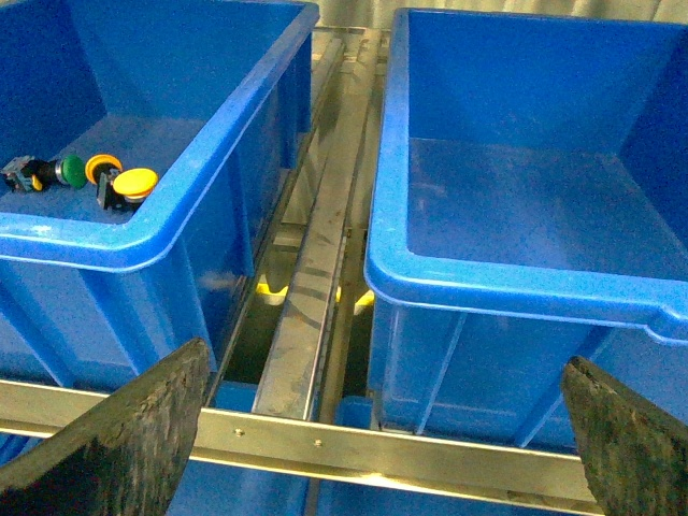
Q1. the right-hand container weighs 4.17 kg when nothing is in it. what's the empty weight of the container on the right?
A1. 4.17 kg

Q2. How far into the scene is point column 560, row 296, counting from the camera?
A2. ~17.2 centimetres

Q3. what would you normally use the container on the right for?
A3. it's normally used for storing or sorting small parts.

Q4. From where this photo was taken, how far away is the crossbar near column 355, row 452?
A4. ~28.0 centimetres

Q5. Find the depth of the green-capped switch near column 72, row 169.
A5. ~48.8 centimetres

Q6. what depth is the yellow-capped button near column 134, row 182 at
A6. ~45.9 centimetres

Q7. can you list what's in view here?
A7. there are blue plastic bins, metal rails, some small parts with green and yellow tops, and dark gripper fingers.

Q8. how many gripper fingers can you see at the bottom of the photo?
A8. there are two gripper fingers.

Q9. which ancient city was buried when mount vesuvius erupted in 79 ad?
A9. pompeii

